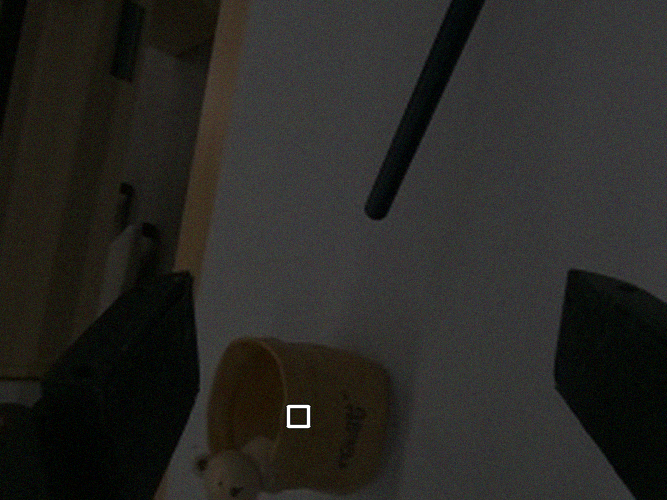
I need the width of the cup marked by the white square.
9.8cm.

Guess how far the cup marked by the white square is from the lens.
25.5cm.

